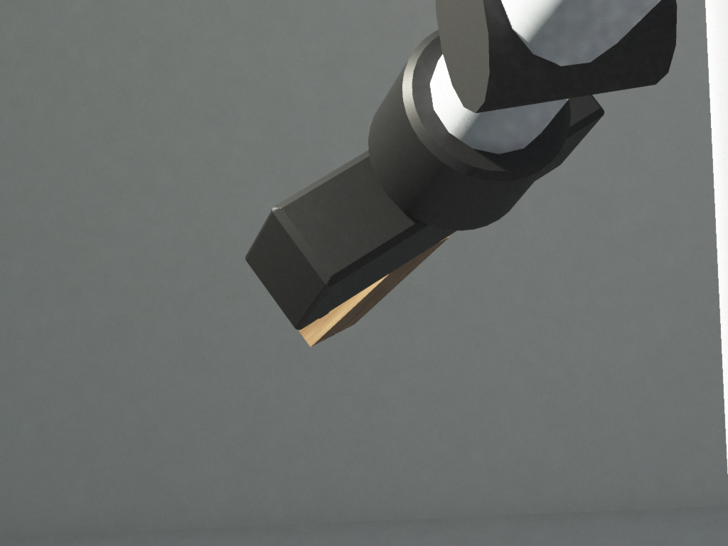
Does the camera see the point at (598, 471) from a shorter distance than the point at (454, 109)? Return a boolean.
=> false
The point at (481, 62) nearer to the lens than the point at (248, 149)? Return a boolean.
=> true
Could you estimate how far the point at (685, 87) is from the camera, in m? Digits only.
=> 3.41
